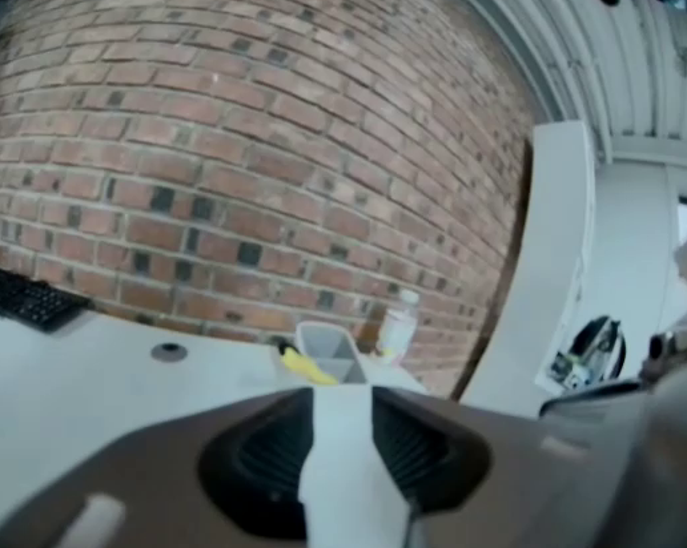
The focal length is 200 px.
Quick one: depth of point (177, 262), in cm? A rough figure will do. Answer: 29 cm.
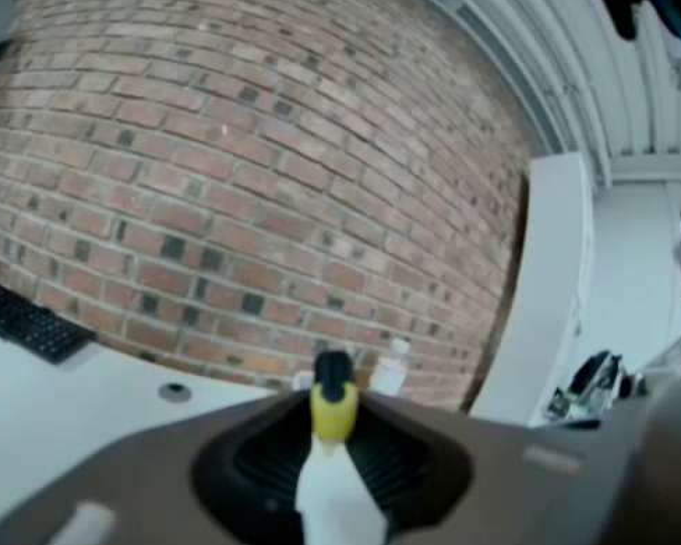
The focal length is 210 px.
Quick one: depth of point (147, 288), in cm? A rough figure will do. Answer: 30 cm.
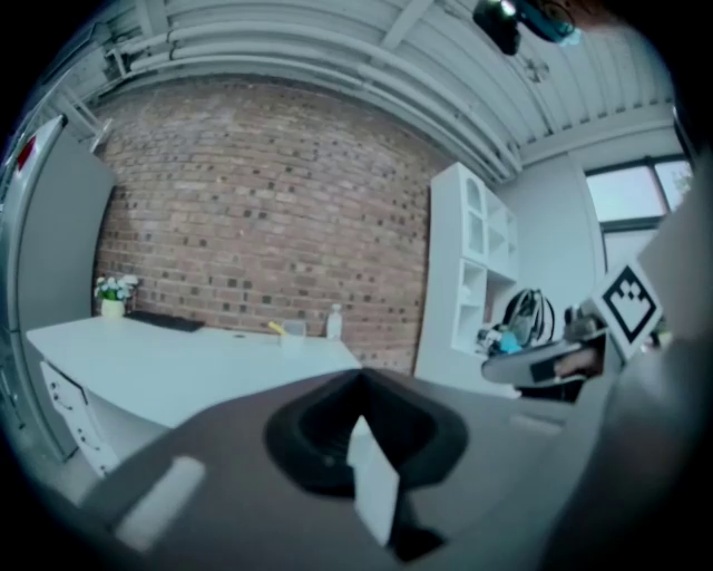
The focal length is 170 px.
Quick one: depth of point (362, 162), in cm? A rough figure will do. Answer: 93 cm.
